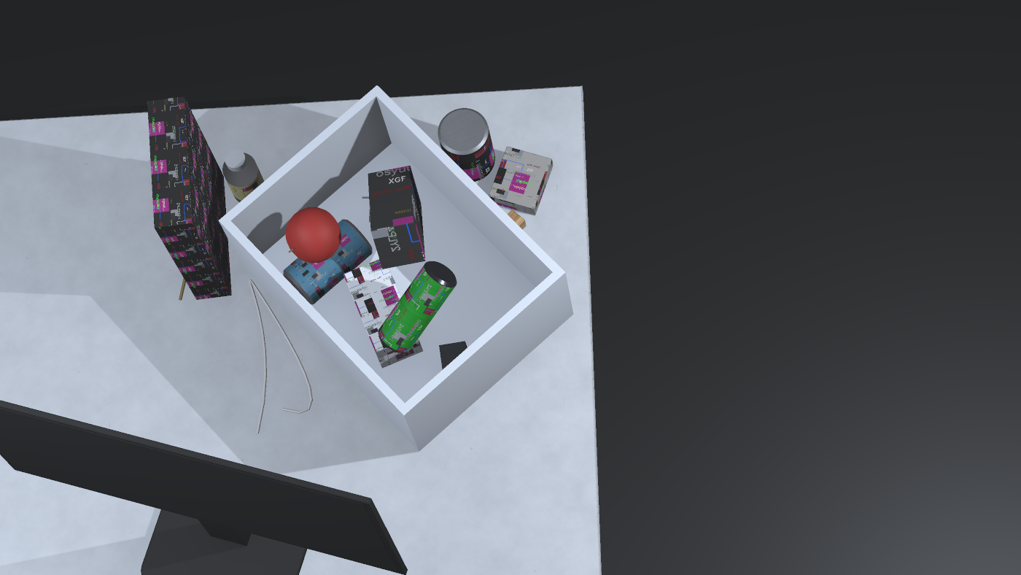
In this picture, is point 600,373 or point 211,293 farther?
point 600,373

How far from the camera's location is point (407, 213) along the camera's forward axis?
11.864 ft

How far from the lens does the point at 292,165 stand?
11.921 feet

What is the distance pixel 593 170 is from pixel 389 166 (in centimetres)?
74.4

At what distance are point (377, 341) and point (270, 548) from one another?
0.33 m

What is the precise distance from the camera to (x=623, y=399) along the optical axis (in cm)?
432.0

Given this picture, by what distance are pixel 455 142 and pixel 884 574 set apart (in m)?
1.08

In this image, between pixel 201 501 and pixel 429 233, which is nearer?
pixel 201 501

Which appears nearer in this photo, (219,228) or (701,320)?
(219,228)

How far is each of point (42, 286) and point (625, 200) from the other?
112.0 cm

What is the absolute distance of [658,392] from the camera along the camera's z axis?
4318mm

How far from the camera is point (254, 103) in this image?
4.58 metres

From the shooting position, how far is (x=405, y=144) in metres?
3.74

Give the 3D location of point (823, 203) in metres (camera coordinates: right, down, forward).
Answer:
(0.541, -0.145, 4.412)

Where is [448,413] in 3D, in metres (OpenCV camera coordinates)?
(-0.087, 0.178, 3.618)

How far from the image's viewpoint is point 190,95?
459.2cm

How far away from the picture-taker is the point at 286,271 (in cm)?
369.4

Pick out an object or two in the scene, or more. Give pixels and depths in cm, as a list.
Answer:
- can [417, 306]: 355.1 cm
